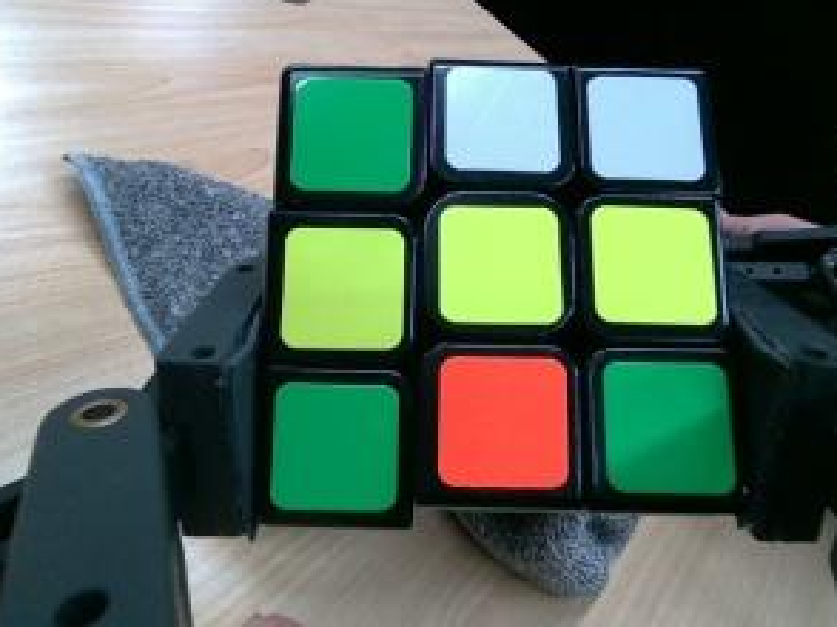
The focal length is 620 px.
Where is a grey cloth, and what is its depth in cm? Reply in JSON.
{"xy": [180, 220], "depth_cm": 23.9}
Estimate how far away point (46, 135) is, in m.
0.253
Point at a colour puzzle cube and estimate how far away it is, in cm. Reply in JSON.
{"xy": [493, 374], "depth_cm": 8.1}
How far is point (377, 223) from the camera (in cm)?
8.6
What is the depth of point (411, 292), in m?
0.084
